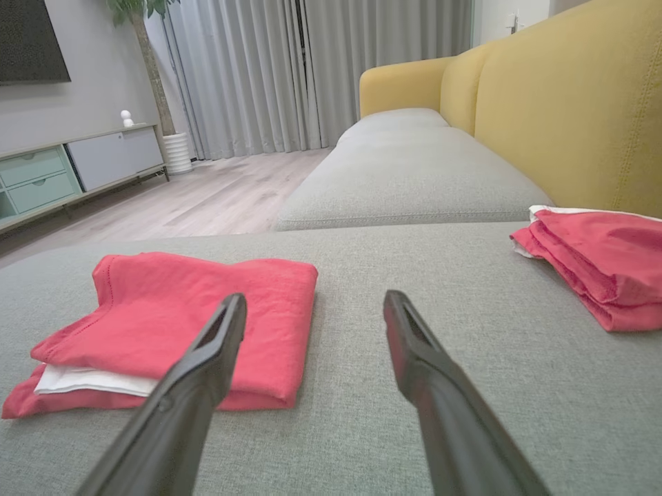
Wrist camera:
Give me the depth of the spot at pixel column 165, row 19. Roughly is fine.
roughly 3472 mm
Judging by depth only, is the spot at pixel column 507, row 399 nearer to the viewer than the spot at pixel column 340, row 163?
yes
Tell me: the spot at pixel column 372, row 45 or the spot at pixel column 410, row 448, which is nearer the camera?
the spot at pixel column 410, row 448
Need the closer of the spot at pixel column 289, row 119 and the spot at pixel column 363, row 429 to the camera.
the spot at pixel column 363, row 429
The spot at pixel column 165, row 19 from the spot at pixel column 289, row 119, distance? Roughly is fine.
roughly 1586 mm
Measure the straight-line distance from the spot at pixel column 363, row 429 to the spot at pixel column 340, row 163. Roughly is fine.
roughly 849 mm
